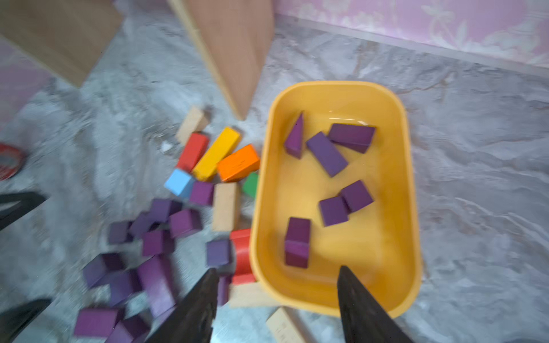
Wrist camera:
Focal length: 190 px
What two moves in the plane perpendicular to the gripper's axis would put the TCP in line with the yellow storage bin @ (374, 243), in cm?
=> Right 12.4 cm, then down 10.0 cm.
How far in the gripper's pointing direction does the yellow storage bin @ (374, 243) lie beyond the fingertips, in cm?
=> About 11.6 cm.
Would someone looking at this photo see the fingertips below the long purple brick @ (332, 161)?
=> Yes.
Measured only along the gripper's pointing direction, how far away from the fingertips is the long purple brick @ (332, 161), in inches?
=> About 7.2 in.
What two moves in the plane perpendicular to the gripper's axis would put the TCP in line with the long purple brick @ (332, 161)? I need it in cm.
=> Right 7.9 cm, then down 2.4 cm.
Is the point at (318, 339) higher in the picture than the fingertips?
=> No.
